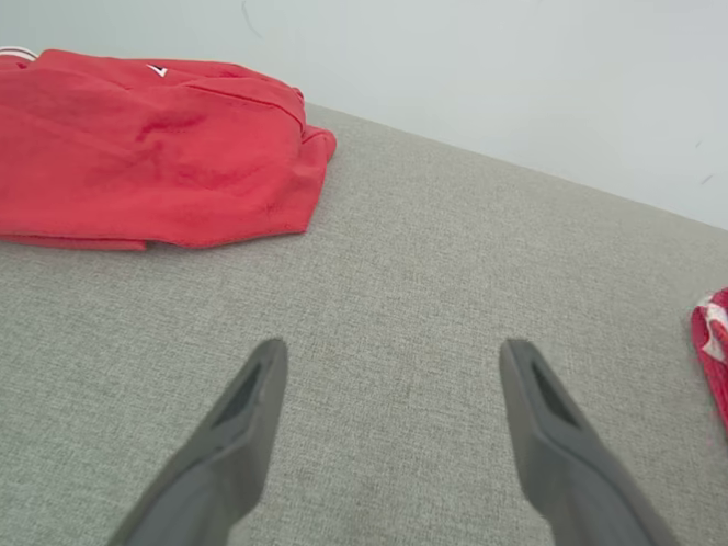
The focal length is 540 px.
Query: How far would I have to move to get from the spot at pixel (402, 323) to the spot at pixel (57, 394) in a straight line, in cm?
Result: About 14.0 cm.
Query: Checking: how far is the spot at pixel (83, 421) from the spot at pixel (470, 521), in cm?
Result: About 14.1 cm.
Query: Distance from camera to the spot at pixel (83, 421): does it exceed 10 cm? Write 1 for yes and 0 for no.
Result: 1
